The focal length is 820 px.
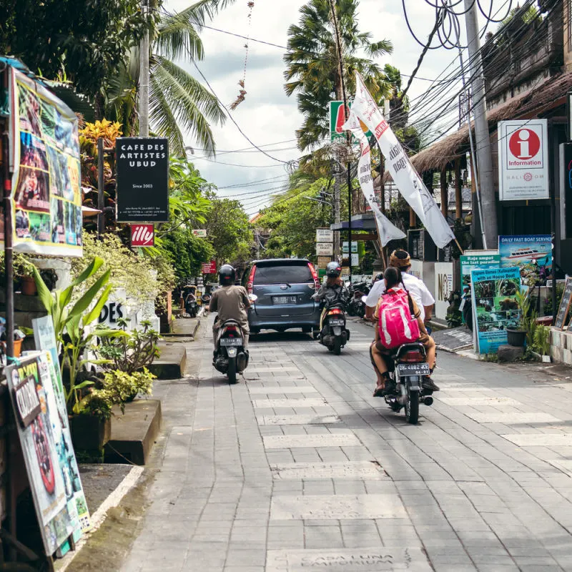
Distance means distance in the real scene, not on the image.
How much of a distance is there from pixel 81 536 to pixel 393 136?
1350 centimetres

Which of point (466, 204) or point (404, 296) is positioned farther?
point (466, 204)

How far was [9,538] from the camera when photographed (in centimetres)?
410

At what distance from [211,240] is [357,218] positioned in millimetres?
36100

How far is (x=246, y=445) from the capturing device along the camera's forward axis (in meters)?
7.98

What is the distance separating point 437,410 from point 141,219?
773 centimetres

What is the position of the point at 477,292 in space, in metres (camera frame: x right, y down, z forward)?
(3.50, 0.11, 15.00)

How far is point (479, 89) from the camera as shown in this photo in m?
15.6

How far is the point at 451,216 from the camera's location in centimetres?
3366

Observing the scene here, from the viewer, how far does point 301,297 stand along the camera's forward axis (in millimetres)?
19344

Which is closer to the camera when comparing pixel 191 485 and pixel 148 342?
pixel 191 485

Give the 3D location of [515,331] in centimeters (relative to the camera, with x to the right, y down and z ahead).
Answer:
(412, 81, 1467)

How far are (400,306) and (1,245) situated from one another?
4.79 metres

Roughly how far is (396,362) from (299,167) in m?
39.4

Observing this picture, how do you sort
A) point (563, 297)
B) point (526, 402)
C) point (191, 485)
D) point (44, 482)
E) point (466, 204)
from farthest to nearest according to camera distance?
point (466, 204) > point (563, 297) > point (526, 402) > point (191, 485) > point (44, 482)

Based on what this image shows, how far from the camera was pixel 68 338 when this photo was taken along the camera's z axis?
727 centimetres

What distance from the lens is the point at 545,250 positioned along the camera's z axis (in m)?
15.6

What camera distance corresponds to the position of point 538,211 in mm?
21250

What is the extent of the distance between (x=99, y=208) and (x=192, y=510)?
26.6 feet

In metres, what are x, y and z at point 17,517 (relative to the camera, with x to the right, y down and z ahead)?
(-1.61, 1.39, 4.91)

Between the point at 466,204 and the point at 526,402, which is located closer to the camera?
the point at 526,402

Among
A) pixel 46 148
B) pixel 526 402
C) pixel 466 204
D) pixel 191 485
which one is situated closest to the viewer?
pixel 46 148

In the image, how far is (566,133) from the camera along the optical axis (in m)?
16.8
